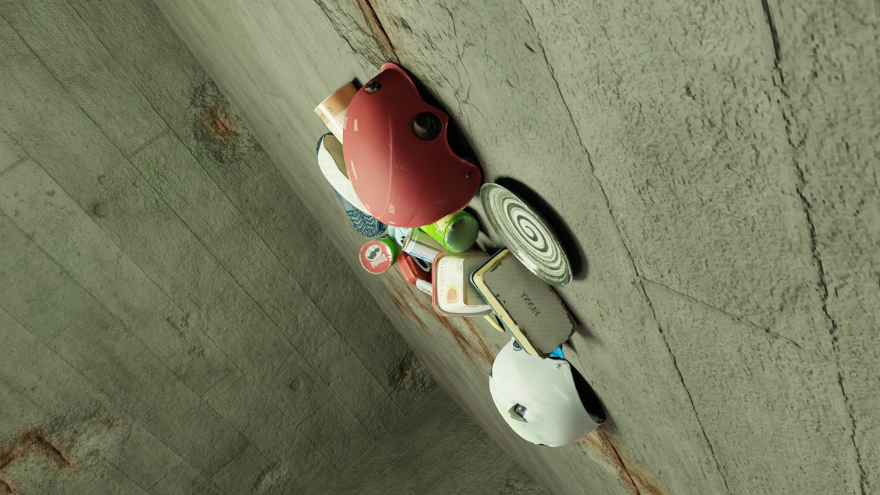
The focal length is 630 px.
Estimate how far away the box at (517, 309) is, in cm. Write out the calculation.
Edges: (489, 259), (560, 345)
Real span across the view ≈ 17.4 cm
Span in the image = √((560 - 489)² + (345 - 259)²) = 112 px
Depth = focal length · real span / span in the image = 630 · 17.4 / 112 = 97.9 cm
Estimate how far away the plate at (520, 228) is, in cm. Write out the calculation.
Edges: (481, 186), (571, 281)
Real span across the view ≈ 17.9 cm
Span in the image = √((571 - 481)² + (281 - 186)²) = 131 px
Depth = focal length · real span / span in the image = 630 · 17.9 / 131 = 86.1 cm
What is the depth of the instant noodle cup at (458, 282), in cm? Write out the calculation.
Edges: (462, 252), (462, 316)
Real span across the view ≈ 10.9 cm
Span in the image = 316 - 252 = 64 px
Depth = focal length · real span / span in the image = 630 · 10.9 / 64 = 107.3 cm
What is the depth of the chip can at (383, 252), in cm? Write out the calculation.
Edges: (364, 268), (394, 239)
Real span across the view ≈ 9.4 cm
Span in the image = √((394 - 364)² + (268 - 239)²) = 42 px
Depth = focal length · real span / span in the image = 630 · 9.4 / 42 = 141.0 cm
